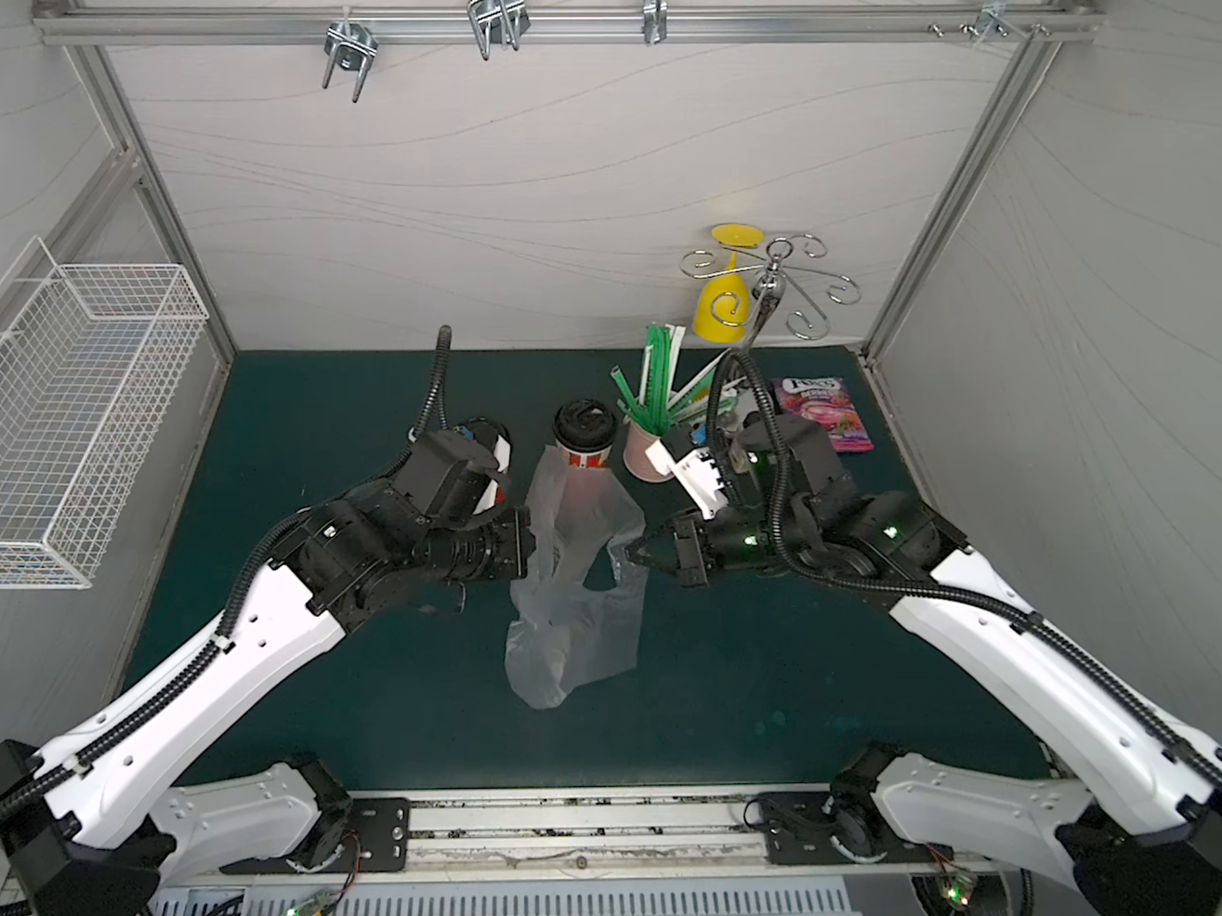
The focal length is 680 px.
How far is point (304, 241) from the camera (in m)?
1.09
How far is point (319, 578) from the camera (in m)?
0.47
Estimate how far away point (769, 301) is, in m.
0.98
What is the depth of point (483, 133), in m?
0.95
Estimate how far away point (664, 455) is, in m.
0.65
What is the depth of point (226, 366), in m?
1.25
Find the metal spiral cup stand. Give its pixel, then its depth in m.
(775, 277), 0.925 m
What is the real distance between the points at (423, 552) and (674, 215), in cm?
75.0
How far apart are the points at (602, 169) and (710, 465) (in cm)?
54.6
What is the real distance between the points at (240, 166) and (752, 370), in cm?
81.8
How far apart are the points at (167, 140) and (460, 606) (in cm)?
79.6
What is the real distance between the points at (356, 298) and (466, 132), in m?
0.38
